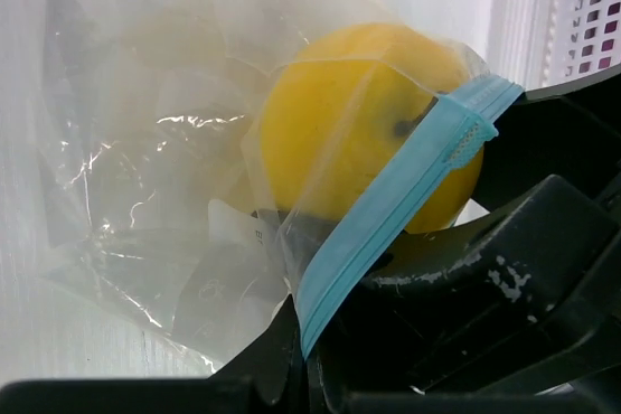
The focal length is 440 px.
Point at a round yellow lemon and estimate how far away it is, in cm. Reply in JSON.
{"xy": [344, 107], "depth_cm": 12.4}
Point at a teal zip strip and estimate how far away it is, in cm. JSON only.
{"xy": [445, 141], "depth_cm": 10.2}
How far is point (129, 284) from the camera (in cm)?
16.1
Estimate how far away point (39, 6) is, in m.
0.129
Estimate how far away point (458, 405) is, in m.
0.034
